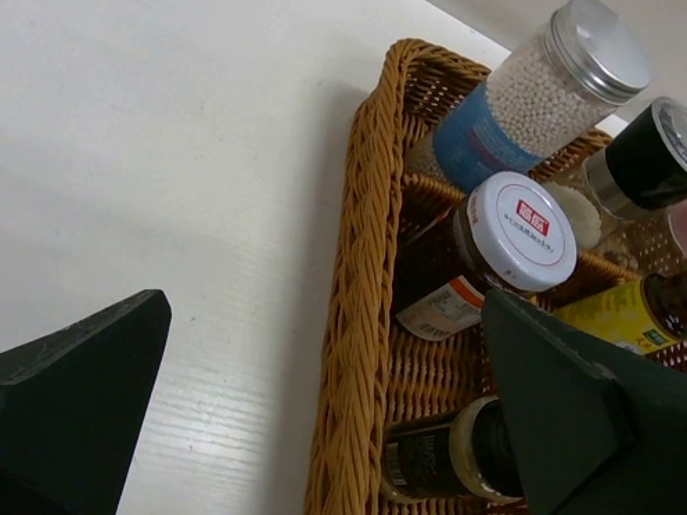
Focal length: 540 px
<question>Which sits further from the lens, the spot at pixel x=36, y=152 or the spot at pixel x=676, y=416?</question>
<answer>Probably the spot at pixel x=36, y=152.</answer>
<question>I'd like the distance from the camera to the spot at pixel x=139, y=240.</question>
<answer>The camera is 0.273 m from the spot at pixel x=139, y=240.</answer>
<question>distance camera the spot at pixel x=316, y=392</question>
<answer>Estimated at 0.285 m.</answer>
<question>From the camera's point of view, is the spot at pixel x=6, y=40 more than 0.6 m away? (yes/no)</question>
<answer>No.</answer>
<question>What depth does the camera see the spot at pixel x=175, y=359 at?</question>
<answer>Somewhere near 0.257 m.</answer>
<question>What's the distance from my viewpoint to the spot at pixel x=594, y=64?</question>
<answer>Roughly 0.250 m from the viewpoint.</answer>
